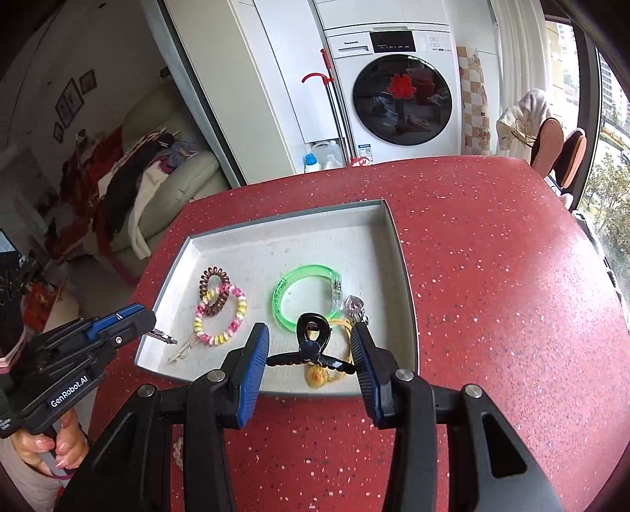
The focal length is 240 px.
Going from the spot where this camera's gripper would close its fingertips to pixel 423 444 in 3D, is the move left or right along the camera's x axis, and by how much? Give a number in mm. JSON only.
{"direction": "right", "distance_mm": 28}

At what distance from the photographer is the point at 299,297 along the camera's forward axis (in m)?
0.25

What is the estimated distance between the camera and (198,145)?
1.10 m

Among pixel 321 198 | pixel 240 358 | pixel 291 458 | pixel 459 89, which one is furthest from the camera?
pixel 459 89

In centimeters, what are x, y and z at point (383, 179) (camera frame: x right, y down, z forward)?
(12.1, -14.3, 35.7)

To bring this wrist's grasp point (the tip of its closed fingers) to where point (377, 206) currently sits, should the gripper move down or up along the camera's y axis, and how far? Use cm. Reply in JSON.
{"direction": "up", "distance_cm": 11.0}

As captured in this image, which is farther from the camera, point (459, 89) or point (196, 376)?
point (459, 89)

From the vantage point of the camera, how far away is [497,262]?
209mm

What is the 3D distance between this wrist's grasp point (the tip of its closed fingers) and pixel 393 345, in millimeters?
101

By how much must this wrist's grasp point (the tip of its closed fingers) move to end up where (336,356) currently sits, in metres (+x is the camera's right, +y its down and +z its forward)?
(0.023, 0.040, 0.072)

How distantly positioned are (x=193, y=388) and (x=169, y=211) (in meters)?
0.98

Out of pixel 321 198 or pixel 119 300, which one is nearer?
pixel 321 198

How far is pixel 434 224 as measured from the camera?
10.59 inches

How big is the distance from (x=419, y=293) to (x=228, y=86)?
1.00m

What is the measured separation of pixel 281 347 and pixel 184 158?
1.13m

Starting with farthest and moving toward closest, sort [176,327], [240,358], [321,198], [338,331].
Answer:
[321,198] → [176,327] → [338,331] → [240,358]

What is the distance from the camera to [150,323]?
159mm

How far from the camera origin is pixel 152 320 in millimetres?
161

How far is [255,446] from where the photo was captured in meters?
0.17

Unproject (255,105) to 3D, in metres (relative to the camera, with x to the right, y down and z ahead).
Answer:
(-0.212, -0.655, 0.794)

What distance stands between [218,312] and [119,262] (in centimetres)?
125.7

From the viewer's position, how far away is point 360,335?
100 millimetres

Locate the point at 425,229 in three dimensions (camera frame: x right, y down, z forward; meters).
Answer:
(0.142, -0.049, 0.268)

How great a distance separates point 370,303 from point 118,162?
135.5 centimetres

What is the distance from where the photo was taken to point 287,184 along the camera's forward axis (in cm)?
42.4

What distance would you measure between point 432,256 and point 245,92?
0.93 metres

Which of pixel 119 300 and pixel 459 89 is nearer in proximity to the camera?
pixel 459 89
